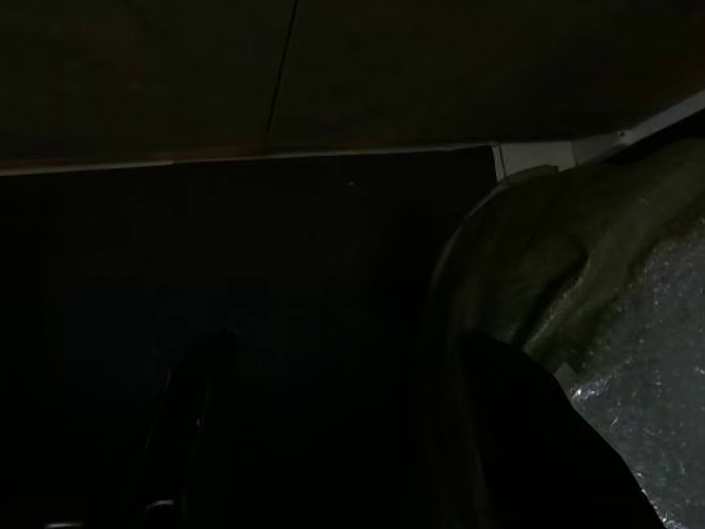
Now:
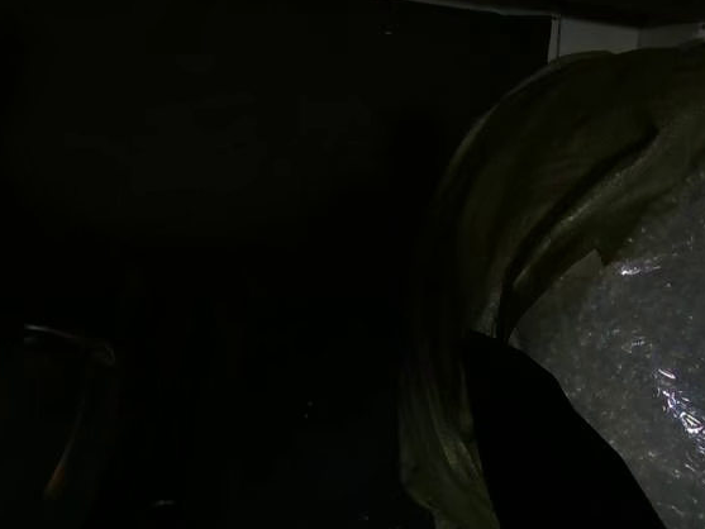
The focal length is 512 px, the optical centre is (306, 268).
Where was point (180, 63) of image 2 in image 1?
[172, 241]
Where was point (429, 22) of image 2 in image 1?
[386, 167]
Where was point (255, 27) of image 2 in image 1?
[234, 199]
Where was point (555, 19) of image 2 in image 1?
[494, 146]
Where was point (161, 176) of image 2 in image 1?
[166, 343]
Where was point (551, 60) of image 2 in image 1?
[500, 180]
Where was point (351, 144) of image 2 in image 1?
[336, 284]
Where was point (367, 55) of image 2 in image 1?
[336, 204]
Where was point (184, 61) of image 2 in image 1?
[176, 238]
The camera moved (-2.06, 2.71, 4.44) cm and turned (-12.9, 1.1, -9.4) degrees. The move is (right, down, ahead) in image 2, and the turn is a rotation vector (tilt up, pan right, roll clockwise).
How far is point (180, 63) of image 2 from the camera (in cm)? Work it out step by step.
Match in image 1: (172, 241)
Lens distortion: small
Corrected for the turn = (172, 241) rotated by (12.9, -1.1, 9.4) degrees = (172, 98)
Parallax in y = 98 - 63 = 35 px
Pixels from centre = 98 - 268 = -170 px
Depth = (focal length * move down - pixels from centre * move ahead) / parallax = (512 * 2.71 - (-170) * 4.44) / 35 = (1387.52 - (-754.8)) / 35 = 2142.32 / 35 = 61.2 cm
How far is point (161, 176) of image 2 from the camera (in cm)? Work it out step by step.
Match in image 1: (166, 343)
Lens distortion: small
Corrected for the turn = (166, 343) rotated by (12.9, -1.1, 9.4) degrees = (155, 203)
Parallax in y = 203 - 176 = 27 px
Pixels from centre = 203 - 268 = -65 px
Depth = (focal length * move down - pixels from centre * move ahead) / parallax = (512 * 2.71 - (-65) * 4.44) / 27 = (1387.52 - (-288.6)) / 27 = 1676.12 / 27 = 62.1 cm
